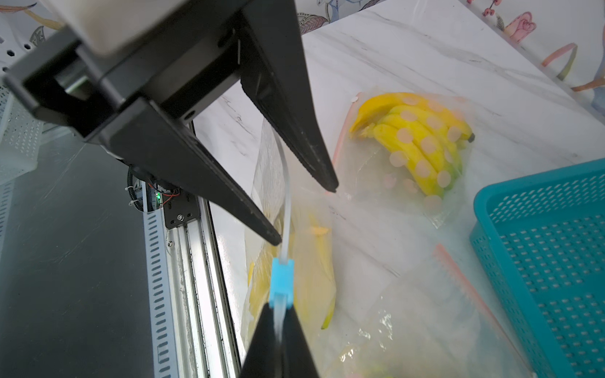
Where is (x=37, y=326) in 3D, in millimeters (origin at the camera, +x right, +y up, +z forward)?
(-488, -236, 407)

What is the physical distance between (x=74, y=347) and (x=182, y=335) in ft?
0.65

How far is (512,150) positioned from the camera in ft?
1.54

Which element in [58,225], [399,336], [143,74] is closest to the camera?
[143,74]

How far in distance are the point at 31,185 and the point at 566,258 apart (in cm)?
104.7

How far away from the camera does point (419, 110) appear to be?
41.6 centimetres

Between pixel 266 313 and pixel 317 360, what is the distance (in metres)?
0.34

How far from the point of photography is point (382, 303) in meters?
0.39

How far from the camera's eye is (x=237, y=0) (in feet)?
0.26

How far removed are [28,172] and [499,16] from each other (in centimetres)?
116.5

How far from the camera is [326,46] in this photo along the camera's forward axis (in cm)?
60.9

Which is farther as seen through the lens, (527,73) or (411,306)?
(527,73)

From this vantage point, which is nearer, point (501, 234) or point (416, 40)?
point (501, 234)

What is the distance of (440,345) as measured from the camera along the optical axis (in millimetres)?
369

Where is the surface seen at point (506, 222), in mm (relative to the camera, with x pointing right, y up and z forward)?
(307, -47, 409)

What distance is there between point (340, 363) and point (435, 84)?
51.9 centimetres

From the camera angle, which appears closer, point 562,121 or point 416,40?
point 562,121

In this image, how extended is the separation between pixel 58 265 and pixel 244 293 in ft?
1.30

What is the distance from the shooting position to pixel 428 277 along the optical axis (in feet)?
1.31

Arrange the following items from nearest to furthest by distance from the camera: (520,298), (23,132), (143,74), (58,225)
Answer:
(143,74) < (520,298) < (58,225) < (23,132)

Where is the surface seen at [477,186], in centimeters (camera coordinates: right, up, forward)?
(29.3, 0.6, 44.8)

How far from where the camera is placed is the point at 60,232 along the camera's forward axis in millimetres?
475

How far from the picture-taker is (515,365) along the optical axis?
0.35 meters
